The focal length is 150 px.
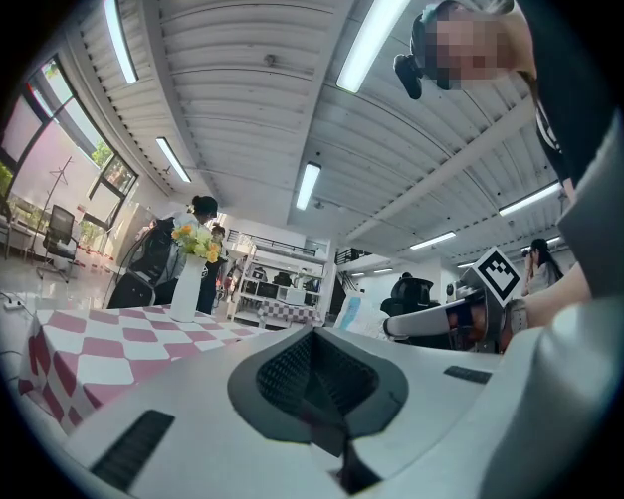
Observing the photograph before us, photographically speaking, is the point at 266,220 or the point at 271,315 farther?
the point at 266,220

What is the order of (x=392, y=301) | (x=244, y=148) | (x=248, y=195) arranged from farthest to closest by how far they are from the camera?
(x=248, y=195) > (x=244, y=148) > (x=392, y=301)

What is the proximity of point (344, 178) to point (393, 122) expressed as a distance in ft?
3.934

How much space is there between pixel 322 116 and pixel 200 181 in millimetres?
3176

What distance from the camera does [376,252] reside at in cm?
435.4

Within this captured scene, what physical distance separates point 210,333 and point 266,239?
15.099 ft

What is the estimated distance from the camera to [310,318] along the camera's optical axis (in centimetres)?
204.2

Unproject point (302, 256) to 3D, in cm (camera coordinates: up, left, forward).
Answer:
(-19.4, 25.8, 386.8)

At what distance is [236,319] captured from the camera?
305.8 centimetres

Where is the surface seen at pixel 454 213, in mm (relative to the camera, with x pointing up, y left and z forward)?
(762, -2960, 2373)

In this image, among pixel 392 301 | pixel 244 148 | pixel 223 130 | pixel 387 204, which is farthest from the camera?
pixel 387 204

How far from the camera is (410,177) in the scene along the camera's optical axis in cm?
200.2

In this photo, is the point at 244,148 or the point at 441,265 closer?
the point at 244,148

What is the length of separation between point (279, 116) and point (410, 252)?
16.103ft

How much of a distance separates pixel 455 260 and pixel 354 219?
4.498 metres

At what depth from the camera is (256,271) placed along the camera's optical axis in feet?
11.272

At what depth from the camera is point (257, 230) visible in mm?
4854

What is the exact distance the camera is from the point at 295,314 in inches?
79.46

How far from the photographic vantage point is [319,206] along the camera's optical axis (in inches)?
110.28

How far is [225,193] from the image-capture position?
344.2cm

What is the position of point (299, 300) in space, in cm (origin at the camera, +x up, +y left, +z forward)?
(-79.0, 20.1, 224.1)

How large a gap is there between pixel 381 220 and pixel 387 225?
41.1 cm

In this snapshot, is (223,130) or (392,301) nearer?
(392,301)
